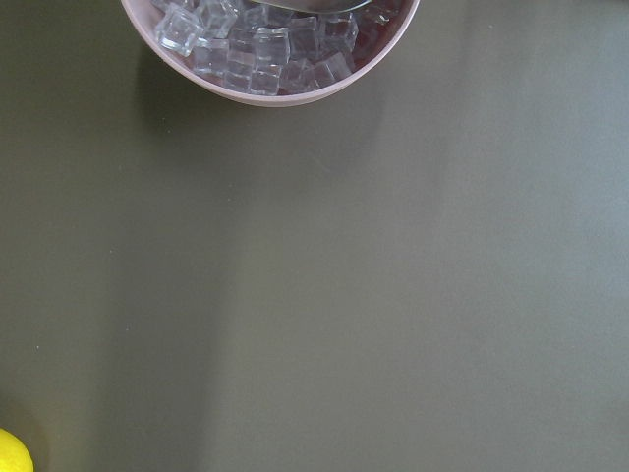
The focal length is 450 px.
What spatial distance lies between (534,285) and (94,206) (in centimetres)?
37.4

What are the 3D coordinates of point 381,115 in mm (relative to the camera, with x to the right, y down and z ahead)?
(56, -101, 385)

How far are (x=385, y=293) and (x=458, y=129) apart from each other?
0.153 meters

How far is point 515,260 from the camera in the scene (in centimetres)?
38.9

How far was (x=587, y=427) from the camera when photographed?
390mm

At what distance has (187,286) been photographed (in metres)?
0.373

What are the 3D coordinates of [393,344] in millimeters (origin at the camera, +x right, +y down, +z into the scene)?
(65, 93, 382)

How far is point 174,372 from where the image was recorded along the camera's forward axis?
0.372 meters

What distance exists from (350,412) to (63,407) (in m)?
0.233

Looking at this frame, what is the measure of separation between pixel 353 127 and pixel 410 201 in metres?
0.079

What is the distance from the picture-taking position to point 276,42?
0.324 metres

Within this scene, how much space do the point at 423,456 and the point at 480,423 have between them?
0.056 meters

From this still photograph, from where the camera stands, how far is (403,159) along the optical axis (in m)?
0.385

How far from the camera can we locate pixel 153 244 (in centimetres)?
37.2

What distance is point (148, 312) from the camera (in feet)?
1.218

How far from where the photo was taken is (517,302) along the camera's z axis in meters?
0.389

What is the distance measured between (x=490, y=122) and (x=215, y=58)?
23.3 centimetres

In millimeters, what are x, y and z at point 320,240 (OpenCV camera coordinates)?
(4, 5, 380)
